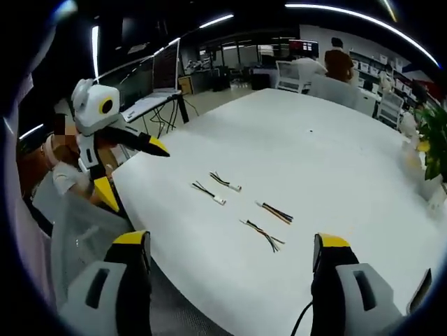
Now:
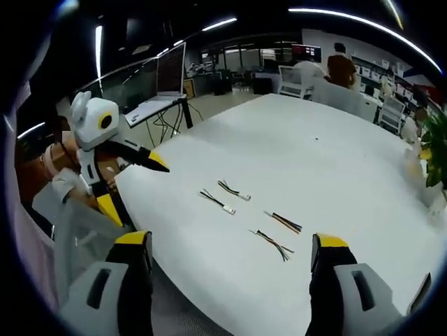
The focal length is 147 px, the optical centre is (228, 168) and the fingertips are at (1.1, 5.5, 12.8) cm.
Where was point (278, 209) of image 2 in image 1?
[269, 199]
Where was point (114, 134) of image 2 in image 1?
[114, 121]
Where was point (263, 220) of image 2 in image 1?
[253, 210]
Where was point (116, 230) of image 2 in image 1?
[114, 222]
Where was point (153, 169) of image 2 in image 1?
[153, 154]
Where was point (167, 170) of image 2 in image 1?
[168, 155]
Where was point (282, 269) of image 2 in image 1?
[273, 261]
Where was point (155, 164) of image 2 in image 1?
[156, 148]
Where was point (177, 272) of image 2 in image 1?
[176, 268]
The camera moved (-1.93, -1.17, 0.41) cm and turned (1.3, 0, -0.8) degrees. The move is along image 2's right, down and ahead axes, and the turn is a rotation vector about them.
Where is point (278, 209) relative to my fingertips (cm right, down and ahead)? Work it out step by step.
Match in image 1: (269, 199)
Lens distortion: small
With the camera's turn undone = (269, 199) rotated by (-1.3, 0, 0.8) degrees = (269, 203)
Parallax in x = 269 - 278 = -9 px, too small to triangulate
Depth: about 27.9 cm
Right of the camera: about 10.2 cm
Down from the camera: about 8.3 cm
Offset = (right, down, depth) - fingertips = (10.2, 8.3, 27.9) - (1.1, 5.5, 12.8) = (9.1, 2.8, 15.1) cm
If I closed now, would that point be between the fingertips? no
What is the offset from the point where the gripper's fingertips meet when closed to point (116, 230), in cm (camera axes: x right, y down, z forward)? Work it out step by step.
Match in image 1: (114, 222)
Lens distortion: too large to triangulate
Depth: about 21.7 cm
Right of the camera: about -22.8 cm
Down from the camera: about 12.7 cm
Offset = (right, down, depth) - fingertips = (-22.8, 12.7, 21.7) - (1.1, 5.5, 12.8) = (-23.9, 7.2, 8.9) cm
If I closed now, would that point be between the fingertips? no
